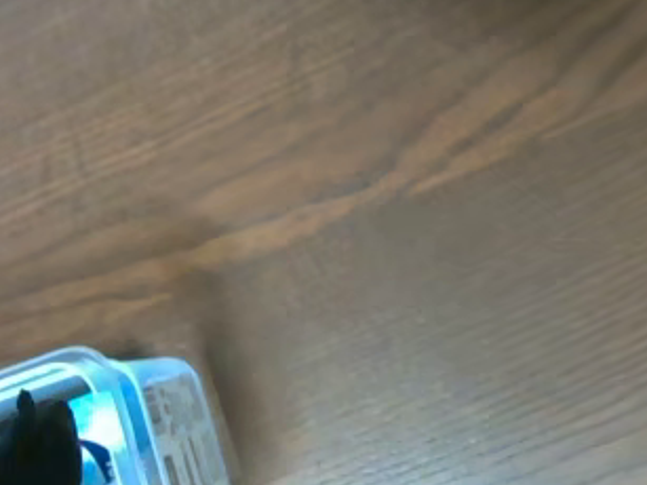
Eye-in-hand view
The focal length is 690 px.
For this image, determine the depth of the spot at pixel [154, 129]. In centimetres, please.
Roughly 40.2 cm from the viewpoint.
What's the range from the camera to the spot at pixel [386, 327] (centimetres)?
It's roughly 35.7 cm from the lens.
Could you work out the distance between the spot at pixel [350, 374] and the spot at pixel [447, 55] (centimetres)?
Close to 17.6 cm.
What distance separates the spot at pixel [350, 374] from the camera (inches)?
It's 14.2 in away.
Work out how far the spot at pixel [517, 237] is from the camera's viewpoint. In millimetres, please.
341 mm, roughly.
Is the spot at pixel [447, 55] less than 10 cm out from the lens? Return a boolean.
False
